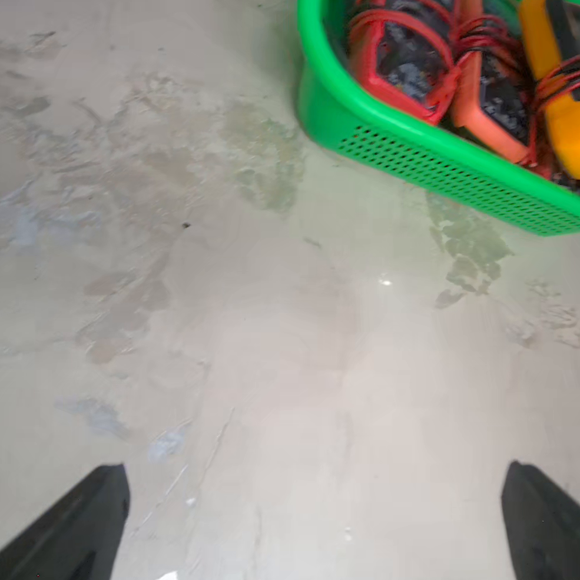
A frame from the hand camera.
Where does the multimeter at x=573, y=39 sit laterally compared with the fingertips? No need to be exact.
=> With respect to the gripper tips, the lateral displacement of the multimeter at x=573, y=39 is 18 cm right.
how far ahead of the gripper tips is the multimeter at x=573, y=39 along its axis
No need to be exact.
=> Moving straight along its axis, the tool tip reaches the level of the multimeter at x=573, y=39 after 25 cm.
